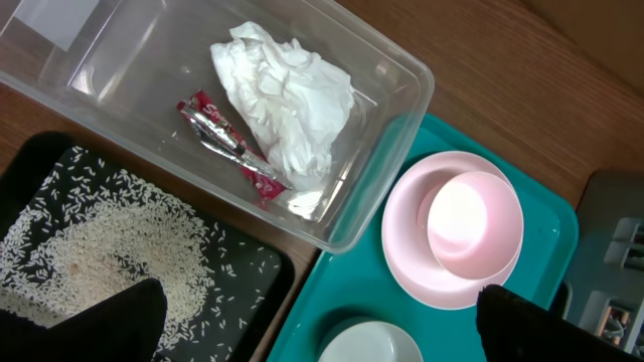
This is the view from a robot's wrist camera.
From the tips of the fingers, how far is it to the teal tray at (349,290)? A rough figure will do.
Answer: 297 mm
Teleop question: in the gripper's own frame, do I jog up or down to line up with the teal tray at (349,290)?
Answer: down
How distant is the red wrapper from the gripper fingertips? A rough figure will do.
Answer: 253 mm
